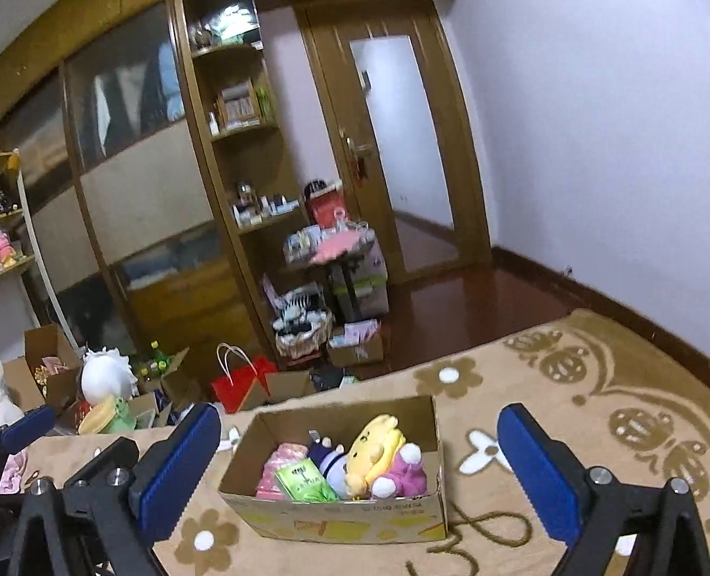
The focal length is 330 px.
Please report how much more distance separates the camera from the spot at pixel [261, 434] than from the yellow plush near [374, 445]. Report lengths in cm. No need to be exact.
10
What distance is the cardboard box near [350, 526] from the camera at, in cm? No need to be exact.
27
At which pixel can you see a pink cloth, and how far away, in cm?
[288, 453], 40 cm
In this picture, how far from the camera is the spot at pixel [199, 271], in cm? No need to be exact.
147
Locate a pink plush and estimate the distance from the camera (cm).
[409, 472], 26 cm
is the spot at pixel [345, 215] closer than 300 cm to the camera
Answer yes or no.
yes
